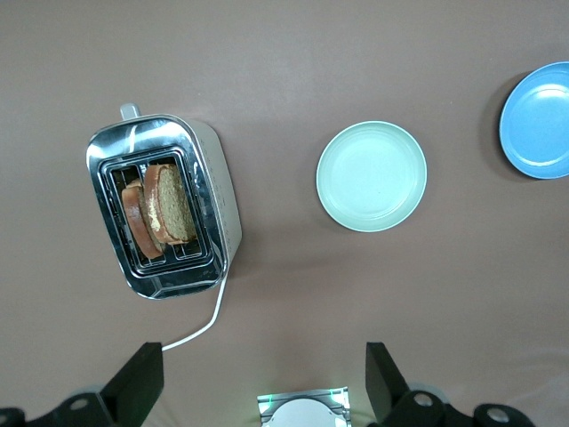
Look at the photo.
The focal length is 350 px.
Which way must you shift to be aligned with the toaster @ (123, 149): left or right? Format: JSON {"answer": "left"}
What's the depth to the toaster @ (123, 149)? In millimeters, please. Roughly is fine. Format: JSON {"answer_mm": 440}
